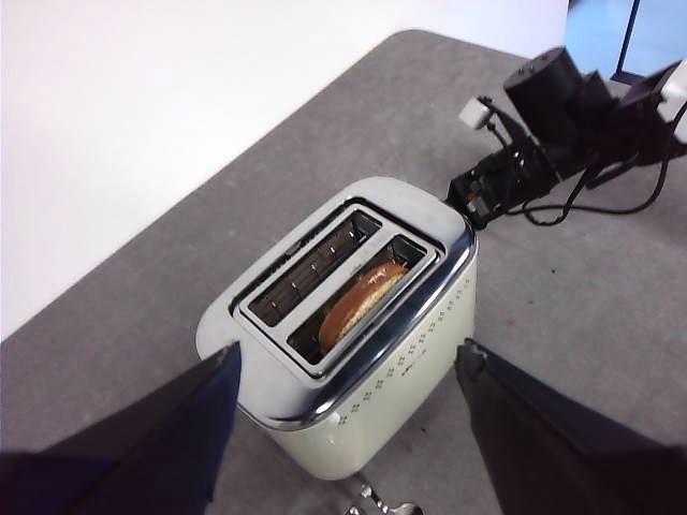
Compare the spot at <250, 411> with the toaster at <419, 355>: which one is closer to the camera?
Options: the toaster at <419, 355> | the spot at <250, 411>
the spot at <250, 411>
How much further from the lens than the spot at <232, 371> is the spot at <652, 241>?
Options: 46.9 centimeters | 74.1 centimeters
46.9 centimeters
Camera distance of the spot at <199, 417>?
Options: 10.1 centimeters | 17.2 centimeters
10.1 centimeters
